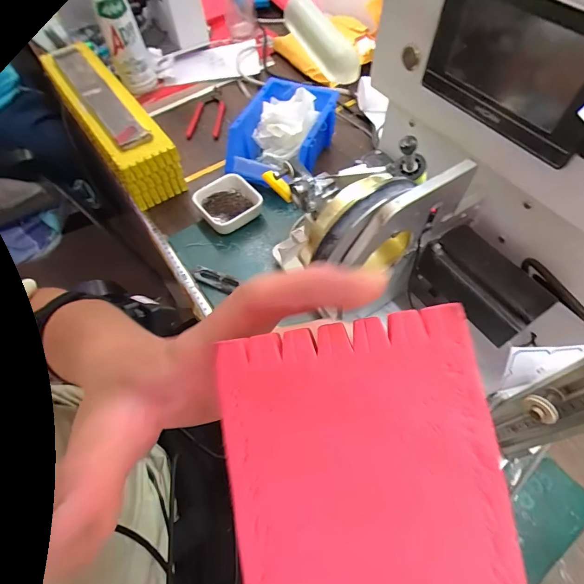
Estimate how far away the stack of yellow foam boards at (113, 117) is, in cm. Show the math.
Opposite edges: (60, 49), (173, 198)
Real span across the line of sight: about 29.9 cm
Span in the image = sqrt((173 - 60)^2 + (198 - 49)^2) = 187 px
Focal length: about 360 px
Depth = focal length * real span / span in the image = 360 * 29.9 / 187 = 57.6 cm
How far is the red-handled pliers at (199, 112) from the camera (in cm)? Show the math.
Opposite edges: (217, 89), (187, 140)
Real span across the line of sight: about 10.9 cm
Span in the image = sqrt((217 - 187)^2 + (140 - 89)^2) = 59 px
Depth = focal length * real span / span in the image = 360 * 10.9 / 59 = 66.5 cm
